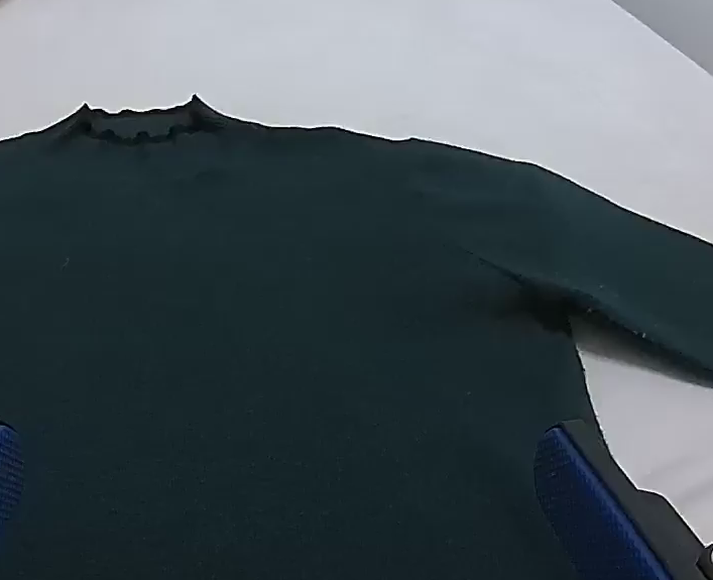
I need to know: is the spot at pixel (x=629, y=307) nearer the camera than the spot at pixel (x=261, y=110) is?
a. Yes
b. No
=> a
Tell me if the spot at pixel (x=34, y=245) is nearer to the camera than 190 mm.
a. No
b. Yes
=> a
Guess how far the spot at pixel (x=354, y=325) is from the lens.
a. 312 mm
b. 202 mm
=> a
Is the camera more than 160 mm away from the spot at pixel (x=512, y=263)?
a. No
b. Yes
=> b
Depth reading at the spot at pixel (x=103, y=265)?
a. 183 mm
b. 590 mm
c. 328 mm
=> c
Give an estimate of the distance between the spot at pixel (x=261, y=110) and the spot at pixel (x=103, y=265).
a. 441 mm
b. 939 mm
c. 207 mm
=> c
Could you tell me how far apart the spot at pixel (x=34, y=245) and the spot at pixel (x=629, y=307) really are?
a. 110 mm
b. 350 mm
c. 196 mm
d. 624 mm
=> b
